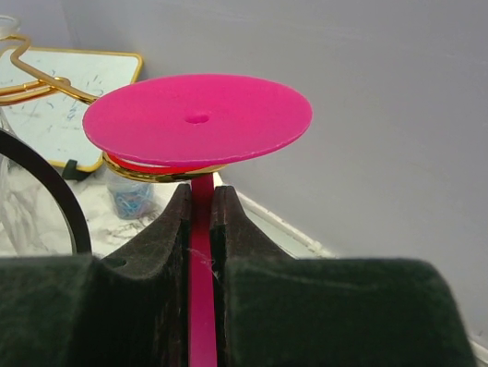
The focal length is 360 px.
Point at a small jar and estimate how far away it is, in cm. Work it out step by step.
Location: (132, 196)
Endpoints: (110, 194), (153, 194)
Size in the image = 153 - 110 = 43 px
Actual size ≈ 5.4 cm
Depth = focal length × actual size / size in the image = 360 × 5.4 / 43 = 45.2 cm
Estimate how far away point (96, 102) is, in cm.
13.0
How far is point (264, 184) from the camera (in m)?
0.474
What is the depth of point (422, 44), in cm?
27.3
